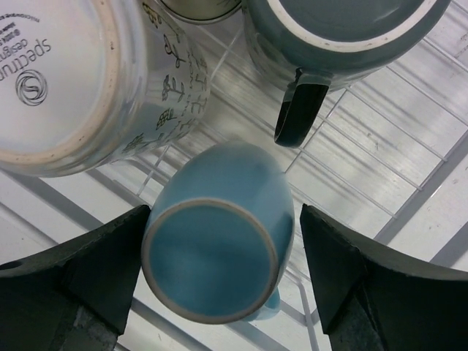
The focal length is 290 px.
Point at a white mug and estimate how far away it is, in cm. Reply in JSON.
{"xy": [104, 80], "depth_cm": 9.2}
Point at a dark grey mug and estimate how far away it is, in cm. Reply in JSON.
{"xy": [316, 47], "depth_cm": 11.1}
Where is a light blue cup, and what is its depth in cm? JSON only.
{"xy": [220, 234], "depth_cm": 11.6}
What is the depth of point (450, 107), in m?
0.233
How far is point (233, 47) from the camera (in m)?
0.238
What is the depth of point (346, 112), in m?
0.241
